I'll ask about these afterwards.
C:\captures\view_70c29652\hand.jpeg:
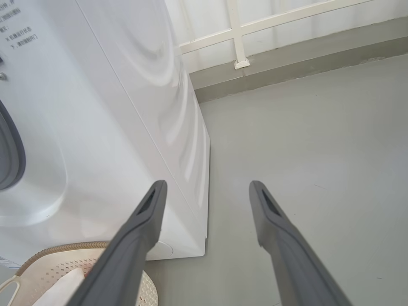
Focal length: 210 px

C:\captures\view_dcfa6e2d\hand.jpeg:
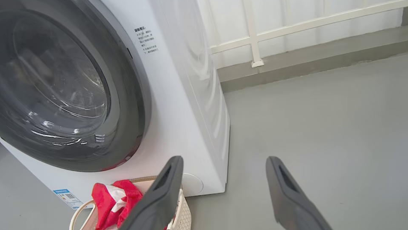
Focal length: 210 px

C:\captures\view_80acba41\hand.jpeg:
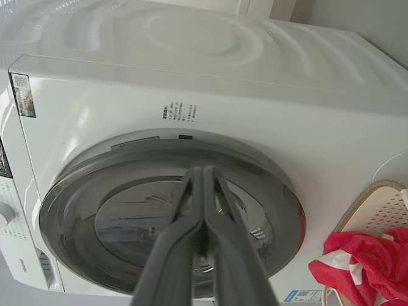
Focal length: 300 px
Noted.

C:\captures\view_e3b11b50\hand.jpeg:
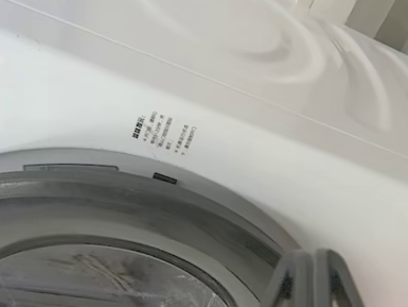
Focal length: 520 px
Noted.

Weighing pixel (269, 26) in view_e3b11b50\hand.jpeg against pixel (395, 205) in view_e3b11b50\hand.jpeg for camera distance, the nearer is pixel (395, 205) in view_e3b11b50\hand.jpeg.
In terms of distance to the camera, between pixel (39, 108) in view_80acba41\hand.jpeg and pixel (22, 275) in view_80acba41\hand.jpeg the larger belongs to pixel (22, 275) in view_80acba41\hand.jpeg.
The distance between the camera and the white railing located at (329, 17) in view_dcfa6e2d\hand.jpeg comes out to 1.22 m.
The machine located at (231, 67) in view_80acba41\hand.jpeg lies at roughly 0.51 m from the camera.
